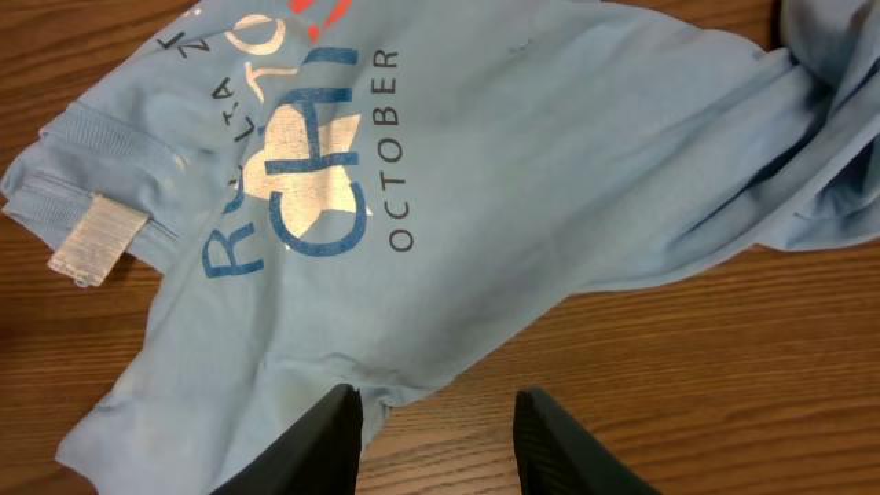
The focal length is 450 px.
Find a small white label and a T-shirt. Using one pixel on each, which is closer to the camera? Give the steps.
Small white label: at (90, 252), depth ≈ 24.6 cm
T-shirt: at (407, 165), depth ≈ 27.1 cm
Comparison: 24.6 < 27.1
Closer: small white label
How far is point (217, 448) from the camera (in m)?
0.28
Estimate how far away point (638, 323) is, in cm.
26.8
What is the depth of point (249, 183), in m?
0.27
